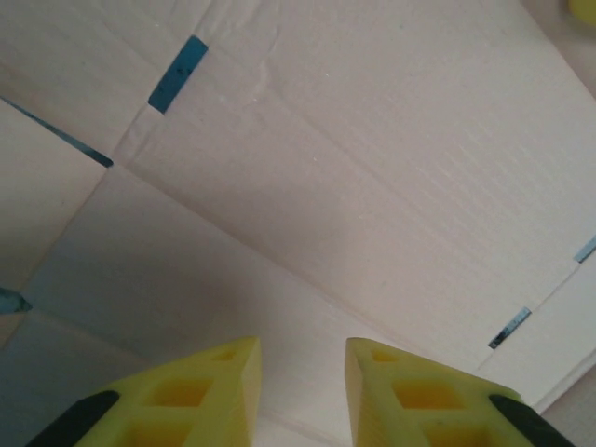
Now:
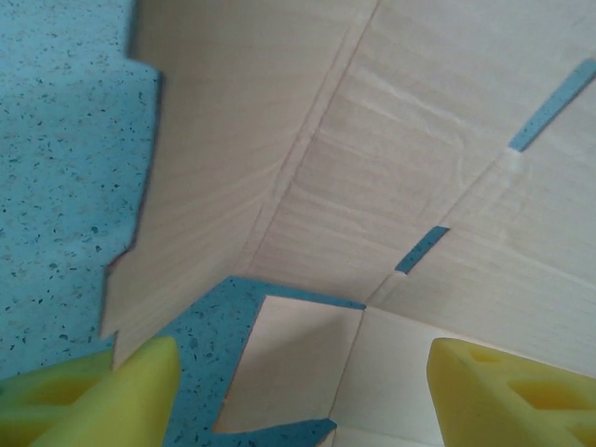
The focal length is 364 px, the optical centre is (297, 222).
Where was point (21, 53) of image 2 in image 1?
out of view
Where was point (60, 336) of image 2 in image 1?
out of view
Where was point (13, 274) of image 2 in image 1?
out of view
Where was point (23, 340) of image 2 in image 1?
out of view
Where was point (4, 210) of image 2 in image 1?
out of view
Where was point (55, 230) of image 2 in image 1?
out of view
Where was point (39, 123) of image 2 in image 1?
out of view
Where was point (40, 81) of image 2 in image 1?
out of view
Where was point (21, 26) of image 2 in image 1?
out of view
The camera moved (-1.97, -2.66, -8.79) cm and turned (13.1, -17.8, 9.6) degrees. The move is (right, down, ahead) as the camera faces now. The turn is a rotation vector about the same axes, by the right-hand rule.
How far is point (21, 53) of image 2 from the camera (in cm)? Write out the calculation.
In image 1: out of view, so can't triangulate
Estimated depth ~ 24.5 cm
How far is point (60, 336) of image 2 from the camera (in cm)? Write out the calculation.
In image 1: out of view, so can't triangulate
Estimated depth ~ 17.2 cm
